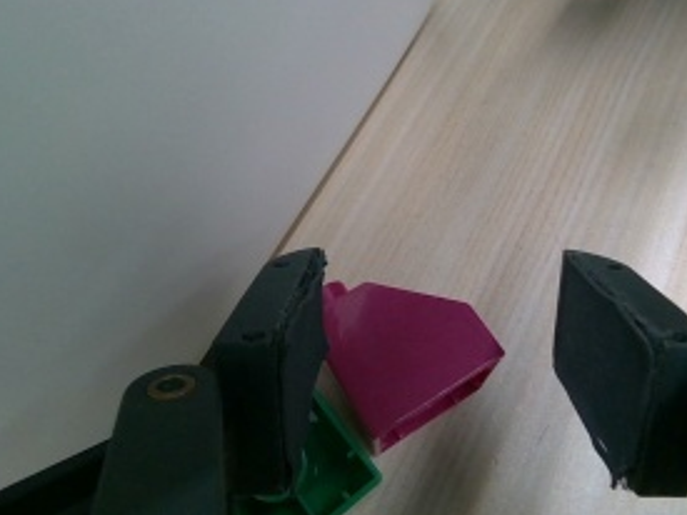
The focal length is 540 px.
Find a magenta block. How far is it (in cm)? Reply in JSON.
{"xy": [405, 356], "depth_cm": 10.9}
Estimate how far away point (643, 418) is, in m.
0.073
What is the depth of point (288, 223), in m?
0.149
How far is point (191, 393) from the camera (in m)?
0.068
